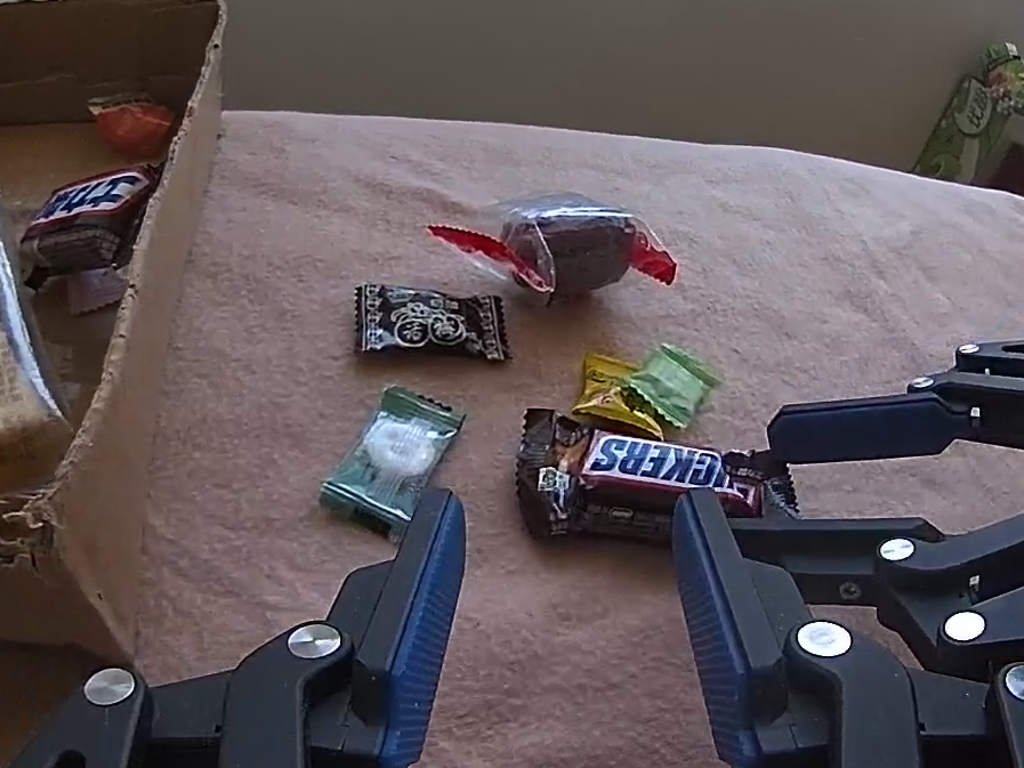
<question>In the camera's image, would moving the green packet at column 378, row 483 straight to the left head it toward the yellow packet at column 606, row 399?</question>
<answer>no</answer>
<question>Which direction, right or left, is a sideways-moving arm going if it passes over the yellow packet at column 606, row 399 before the green packet at column 378, row 483?</question>
<answer>left</answer>
